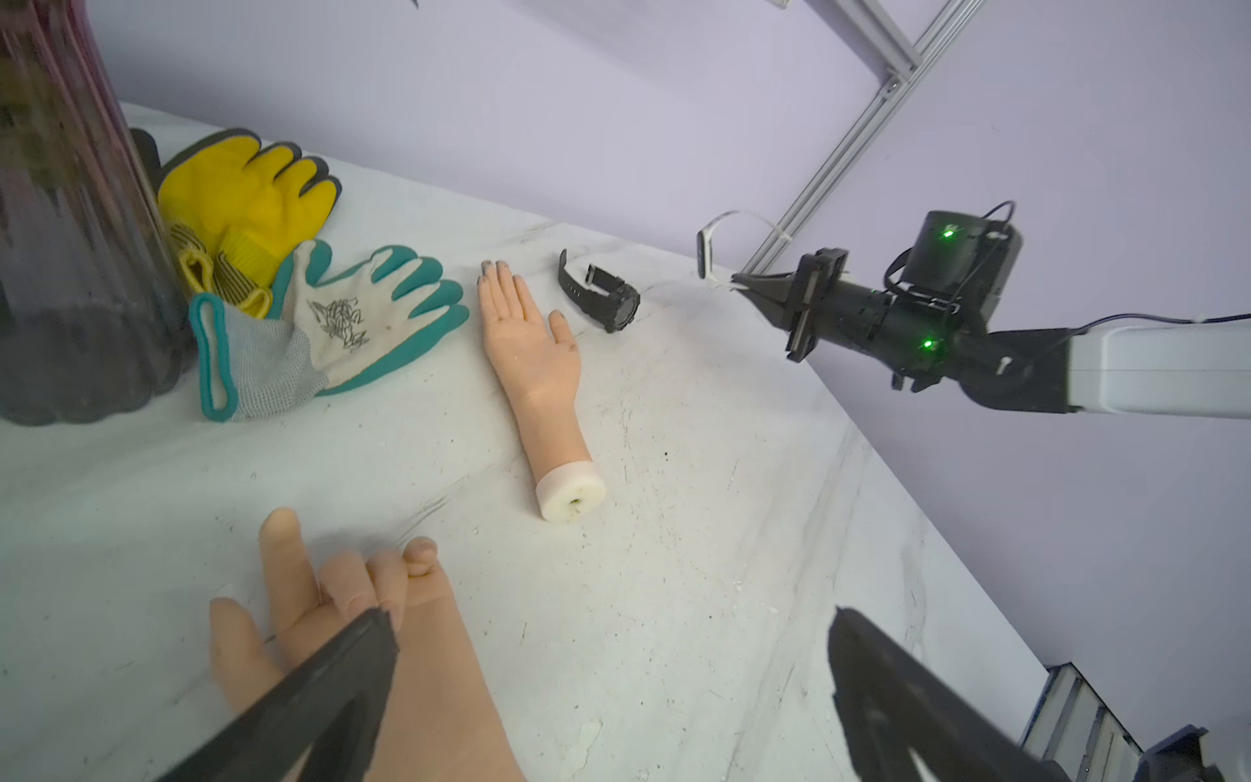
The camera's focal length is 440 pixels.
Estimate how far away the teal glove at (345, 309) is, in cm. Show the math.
Real size ≈ 18.2 cm
Edges: (200, 357), (440, 278)
Apparent size = √((440 − 200)² + (357 − 278)²) = 253 px
Depth = focal length × real size ÷ apparent size = 440 × 18.2 ÷ 253 = 31.7 cm
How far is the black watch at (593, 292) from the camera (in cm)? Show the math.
Real size ≈ 10.1 cm
Edges: (558, 270), (633, 317)
Apparent size = √((633 − 558)² + (317 − 270)²) = 89 px
Depth = focal length × real size ÷ apparent size = 440 × 10.1 ÷ 89 = 49.9 cm
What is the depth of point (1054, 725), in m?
0.470
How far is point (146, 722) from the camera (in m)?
0.176
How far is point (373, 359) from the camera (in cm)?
31.8
